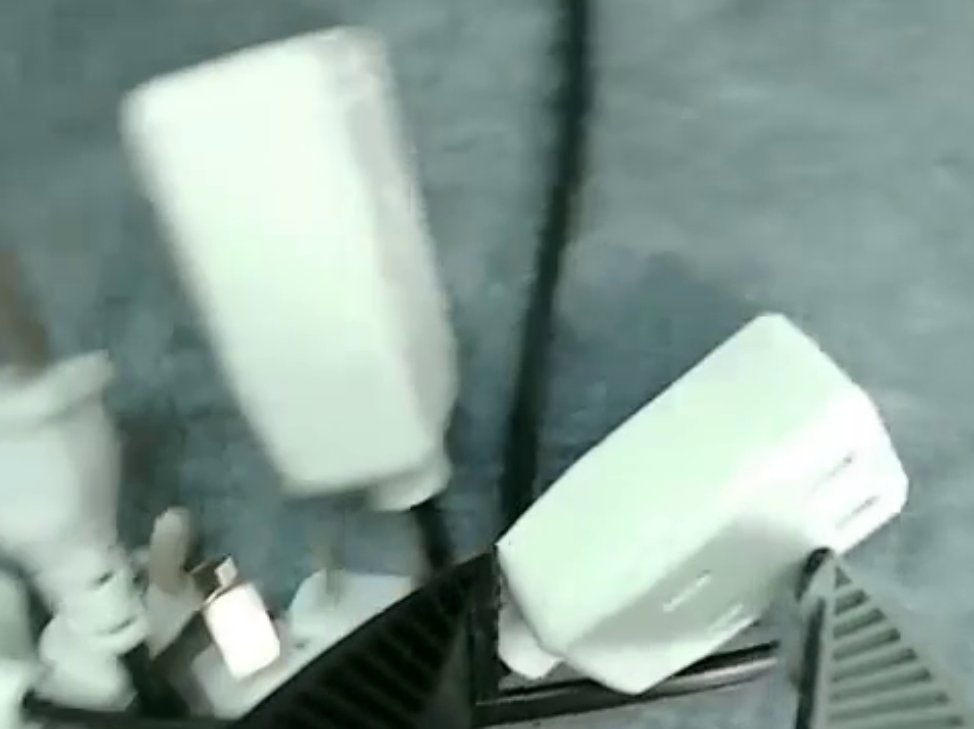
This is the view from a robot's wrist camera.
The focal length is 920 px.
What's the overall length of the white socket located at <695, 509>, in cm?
Measured along its longest side, the white socket located at <695, 509> is about 5.6cm.
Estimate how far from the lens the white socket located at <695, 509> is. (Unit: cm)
Relative to the camera, the white socket located at <695, 509> sits at a depth of 10.3cm.
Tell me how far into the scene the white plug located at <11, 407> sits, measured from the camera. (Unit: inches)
The white plug located at <11, 407> sits 4.0in from the camera.
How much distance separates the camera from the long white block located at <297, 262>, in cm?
From the lens, the long white block located at <297, 262> is about 9.6cm away.
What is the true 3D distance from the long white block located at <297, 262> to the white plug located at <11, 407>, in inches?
Straight-line distance, the long white block located at <297, 262> to the white plug located at <11, 407>: 1.5in.
